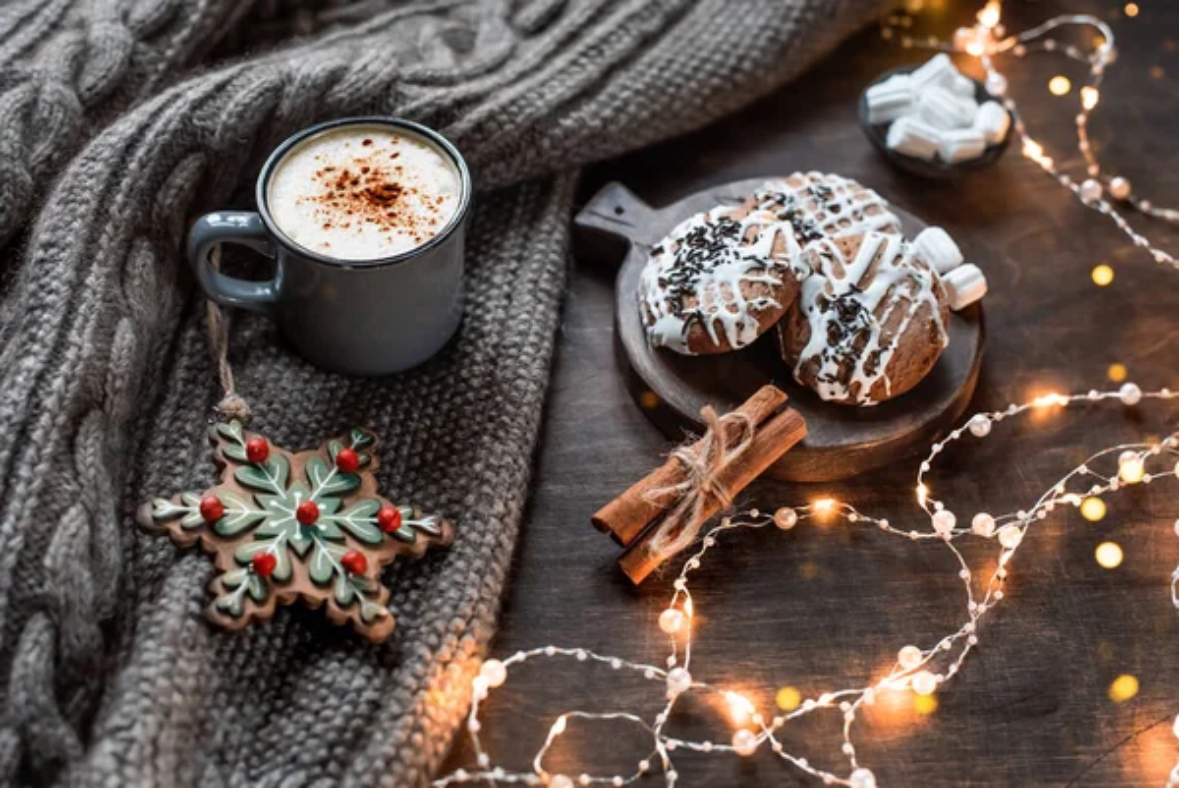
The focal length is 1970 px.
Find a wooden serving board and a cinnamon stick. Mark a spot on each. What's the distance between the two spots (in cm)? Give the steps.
Wooden serving board: pixel (759, 360), depth ≈ 77.2 cm
Cinnamon stick: pixel (673, 474), depth ≈ 73.2 cm
Gap in the image plane ≈ 5.6 cm
Depth gap = 77.2 − 73.2 = 4.0 cm
Straight-line distance = √(gap in the image plane² + depth gap²) = √(5.6² + 4.0²) = 6.9 cm
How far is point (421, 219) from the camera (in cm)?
72.1
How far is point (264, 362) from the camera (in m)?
0.758
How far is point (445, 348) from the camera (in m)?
0.771
